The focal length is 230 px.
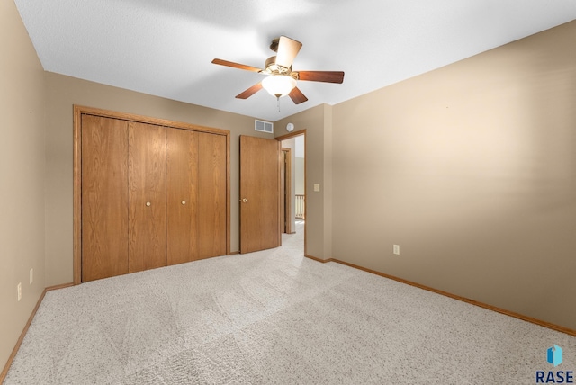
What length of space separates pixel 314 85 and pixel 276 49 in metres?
0.90

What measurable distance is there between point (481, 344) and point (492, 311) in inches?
27.1

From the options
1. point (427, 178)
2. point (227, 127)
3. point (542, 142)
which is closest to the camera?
point (542, 142)

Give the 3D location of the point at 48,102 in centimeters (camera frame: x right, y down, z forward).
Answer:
(-269, -101, 262)

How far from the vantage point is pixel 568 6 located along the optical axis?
170cm

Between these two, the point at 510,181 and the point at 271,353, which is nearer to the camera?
the point at 271,353

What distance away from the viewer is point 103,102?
2.92m

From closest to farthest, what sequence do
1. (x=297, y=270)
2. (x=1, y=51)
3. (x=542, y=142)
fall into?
(x=1, y=51), (x=542, y=142), (x=297, y=270)

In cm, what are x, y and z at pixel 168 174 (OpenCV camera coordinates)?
(-174, -27, 341)

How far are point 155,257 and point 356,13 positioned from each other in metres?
3.63

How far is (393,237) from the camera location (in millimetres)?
2943

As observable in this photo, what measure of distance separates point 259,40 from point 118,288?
118 inches

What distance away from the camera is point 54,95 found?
2.65m

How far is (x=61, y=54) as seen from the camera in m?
2.29

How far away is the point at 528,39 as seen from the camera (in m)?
2.02

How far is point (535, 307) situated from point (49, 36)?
476 cm

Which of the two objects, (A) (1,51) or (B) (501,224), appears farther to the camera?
(B) (501,224)

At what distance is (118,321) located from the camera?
1.98m

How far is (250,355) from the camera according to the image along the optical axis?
157 centimetres

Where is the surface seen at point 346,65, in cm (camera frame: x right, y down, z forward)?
(61, -135, 248)

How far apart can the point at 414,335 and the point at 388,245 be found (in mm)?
1308

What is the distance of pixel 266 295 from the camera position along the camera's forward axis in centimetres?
247

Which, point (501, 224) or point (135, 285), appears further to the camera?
point (135, 285)
